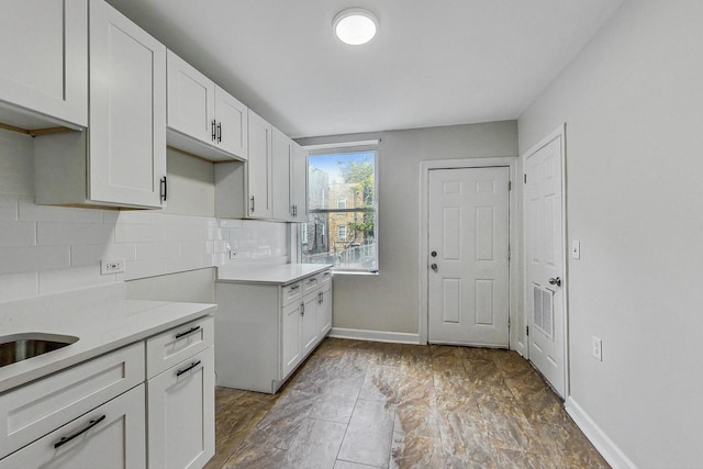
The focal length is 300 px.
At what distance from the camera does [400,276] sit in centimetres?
354

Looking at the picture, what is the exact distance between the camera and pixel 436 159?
3.45 m

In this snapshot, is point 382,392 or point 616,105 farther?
point 382,392

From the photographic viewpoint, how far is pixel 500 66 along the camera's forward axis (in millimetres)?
2248

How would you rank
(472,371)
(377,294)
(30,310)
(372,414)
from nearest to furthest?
(30,310), (372,414), (472,371), (377,294)

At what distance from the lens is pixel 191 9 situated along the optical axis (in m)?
1.65

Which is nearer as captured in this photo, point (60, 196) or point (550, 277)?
point (60, 196)

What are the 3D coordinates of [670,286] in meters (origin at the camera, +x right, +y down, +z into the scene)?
(1.40, 0.23, 1.33)

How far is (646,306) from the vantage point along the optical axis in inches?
57.9

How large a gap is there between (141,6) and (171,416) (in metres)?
2.09

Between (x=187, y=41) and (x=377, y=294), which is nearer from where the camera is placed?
(x=187, y=41)

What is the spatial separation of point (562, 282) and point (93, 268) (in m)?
3.03

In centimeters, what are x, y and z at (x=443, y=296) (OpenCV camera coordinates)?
(105, 71, 346)

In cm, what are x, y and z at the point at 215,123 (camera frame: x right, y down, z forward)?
(-94, -76, 208)

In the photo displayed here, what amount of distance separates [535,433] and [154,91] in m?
3.03

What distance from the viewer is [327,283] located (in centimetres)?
352

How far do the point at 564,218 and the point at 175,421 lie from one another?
8.92 ft

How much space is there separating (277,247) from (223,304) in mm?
1140

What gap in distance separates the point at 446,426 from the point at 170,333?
5.85ft

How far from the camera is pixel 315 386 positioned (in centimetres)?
251

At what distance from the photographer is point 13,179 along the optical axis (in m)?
1.30

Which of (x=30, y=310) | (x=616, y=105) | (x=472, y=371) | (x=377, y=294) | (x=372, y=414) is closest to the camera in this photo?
(x=30, y=310)

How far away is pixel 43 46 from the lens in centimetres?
113
